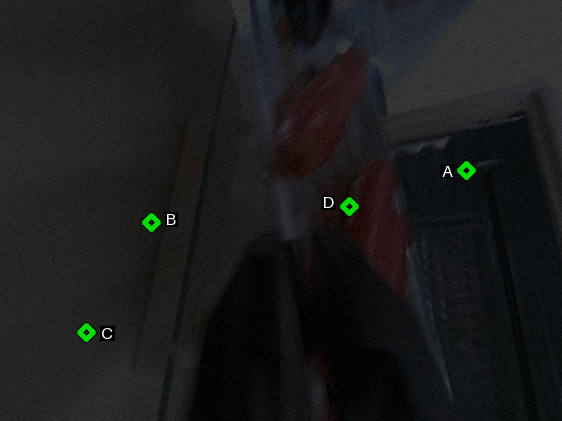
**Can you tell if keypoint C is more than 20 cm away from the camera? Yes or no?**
No.

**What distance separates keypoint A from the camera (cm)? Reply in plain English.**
The camera is 30.8 cm from keypoint A.

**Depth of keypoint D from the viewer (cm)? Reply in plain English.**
Estimated at 13.0 cm.

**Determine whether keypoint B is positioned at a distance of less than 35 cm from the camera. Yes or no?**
Yes.

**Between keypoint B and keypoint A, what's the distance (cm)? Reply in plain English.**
Around 27.0 cm, point to point.

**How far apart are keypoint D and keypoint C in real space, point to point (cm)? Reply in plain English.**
Around 11.7 cm.

